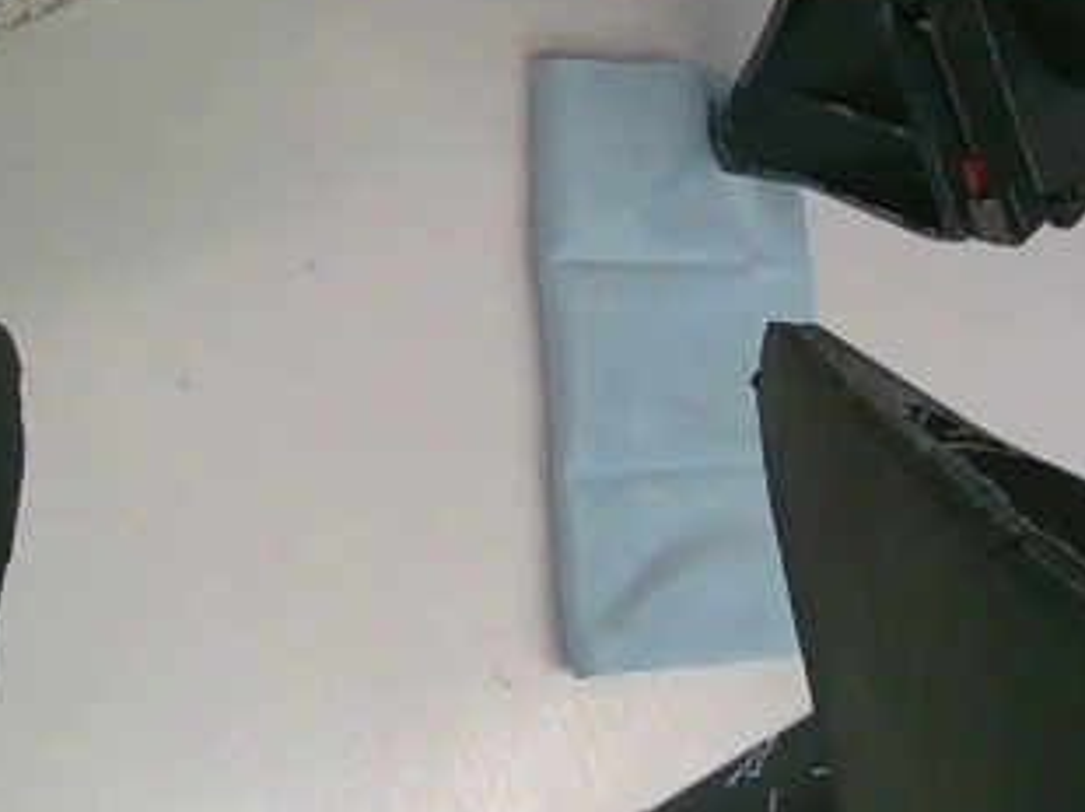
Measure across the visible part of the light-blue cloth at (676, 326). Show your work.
True size ≈ 13.9 cm
Edge pixels: (658, 63), (701, 663)
Size in the image = √((701 - 658)² + (663 - 63)²) = 602 px
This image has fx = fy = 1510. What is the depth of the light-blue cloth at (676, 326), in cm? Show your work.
Distance = focal length × true size / size in the image = 1510 × 13.9 / 602 = 34.9 cm
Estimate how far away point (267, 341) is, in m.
0.313
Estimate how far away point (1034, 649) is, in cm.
8.5
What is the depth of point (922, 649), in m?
0.102
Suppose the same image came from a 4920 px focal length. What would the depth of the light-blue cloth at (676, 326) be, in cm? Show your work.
Distance = focal length × true size / size in the image = 4920 × 13.9 / 602 = 113.6 cm
